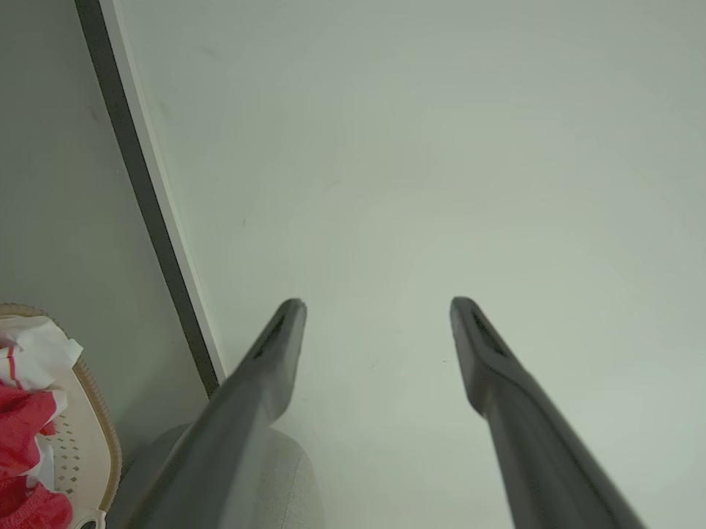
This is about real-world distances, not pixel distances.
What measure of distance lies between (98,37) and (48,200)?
0.269 metres

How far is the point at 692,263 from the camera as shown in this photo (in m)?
0.619

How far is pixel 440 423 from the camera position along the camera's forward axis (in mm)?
899

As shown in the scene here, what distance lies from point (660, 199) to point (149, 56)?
0.871 metres

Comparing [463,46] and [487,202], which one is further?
[487,202]

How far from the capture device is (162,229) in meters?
0.717

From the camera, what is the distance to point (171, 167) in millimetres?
662

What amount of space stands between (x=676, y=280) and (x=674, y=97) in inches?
13.36

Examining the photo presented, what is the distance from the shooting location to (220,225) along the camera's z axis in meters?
0.706

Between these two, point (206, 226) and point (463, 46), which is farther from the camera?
point (206, 226)

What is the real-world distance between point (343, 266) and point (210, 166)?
30.0 centimetres

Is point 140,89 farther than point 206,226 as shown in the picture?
No

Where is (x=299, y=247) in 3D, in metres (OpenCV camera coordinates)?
(-0.103, -0.032, 0.708)

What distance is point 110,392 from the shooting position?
0.625m

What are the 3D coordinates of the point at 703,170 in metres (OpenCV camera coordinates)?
(0.574, -0.157, 0.547)

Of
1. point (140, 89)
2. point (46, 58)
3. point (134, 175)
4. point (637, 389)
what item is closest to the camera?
point (46, 58)

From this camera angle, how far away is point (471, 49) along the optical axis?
521 millimetres

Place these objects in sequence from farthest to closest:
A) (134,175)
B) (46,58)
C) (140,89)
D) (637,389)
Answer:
1. (637,389)
2. (134,175)
3. (140,89)
4. (46,58)

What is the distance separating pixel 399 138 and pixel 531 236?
0.297m

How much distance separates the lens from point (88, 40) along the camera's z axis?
1.878ft

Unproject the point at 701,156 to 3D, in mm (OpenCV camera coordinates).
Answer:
(562, -176, 539)

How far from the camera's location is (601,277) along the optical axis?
2.161ft

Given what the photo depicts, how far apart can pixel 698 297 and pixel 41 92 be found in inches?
45.57
